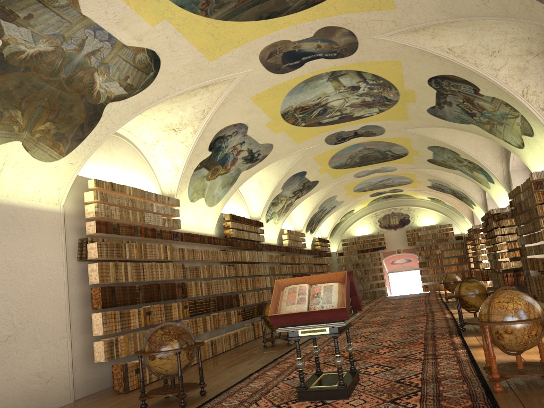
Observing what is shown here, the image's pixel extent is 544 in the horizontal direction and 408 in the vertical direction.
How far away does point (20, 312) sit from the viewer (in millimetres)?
8934

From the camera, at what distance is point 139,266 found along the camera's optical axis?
11905 mm

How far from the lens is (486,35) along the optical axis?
10.6m

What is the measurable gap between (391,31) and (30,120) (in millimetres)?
7894

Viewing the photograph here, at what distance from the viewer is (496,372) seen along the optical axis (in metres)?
6.70

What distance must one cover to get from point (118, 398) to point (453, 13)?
10.3 m

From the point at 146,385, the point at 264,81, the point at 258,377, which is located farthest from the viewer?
the point at 264,81

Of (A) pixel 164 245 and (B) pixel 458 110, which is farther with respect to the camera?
(B) pixel 458 110

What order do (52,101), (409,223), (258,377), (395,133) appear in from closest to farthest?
(52,101), (258,377), (395,133), (409,223)

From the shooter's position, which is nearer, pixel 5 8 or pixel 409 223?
pixel 5 8

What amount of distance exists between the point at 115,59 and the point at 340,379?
24.1ft

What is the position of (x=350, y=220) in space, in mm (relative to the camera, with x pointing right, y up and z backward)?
(6442, -597, -38460)

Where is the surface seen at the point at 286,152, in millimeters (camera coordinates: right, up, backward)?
(558, 2426, -18663)

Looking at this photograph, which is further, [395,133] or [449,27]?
[395,133]

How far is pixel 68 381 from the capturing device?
32.1 ft

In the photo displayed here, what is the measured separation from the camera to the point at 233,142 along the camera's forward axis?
50.6ft

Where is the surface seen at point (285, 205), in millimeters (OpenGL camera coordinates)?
(698, 417, -24267)

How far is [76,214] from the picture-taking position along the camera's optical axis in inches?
431

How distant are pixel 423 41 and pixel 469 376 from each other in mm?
7480

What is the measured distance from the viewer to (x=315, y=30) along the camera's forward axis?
10769 millimetres

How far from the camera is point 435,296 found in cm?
2858

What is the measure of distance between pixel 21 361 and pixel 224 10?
25.6ft

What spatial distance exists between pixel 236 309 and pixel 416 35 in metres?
11.3
